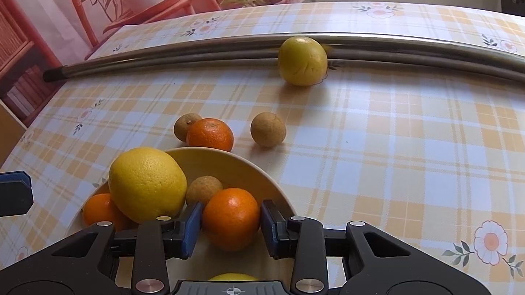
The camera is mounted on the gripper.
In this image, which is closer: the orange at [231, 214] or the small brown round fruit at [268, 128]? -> the orange
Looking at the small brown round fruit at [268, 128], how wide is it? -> 26 mm
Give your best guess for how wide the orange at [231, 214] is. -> 29 mm
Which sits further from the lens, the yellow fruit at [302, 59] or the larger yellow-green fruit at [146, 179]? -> the yellow fruit
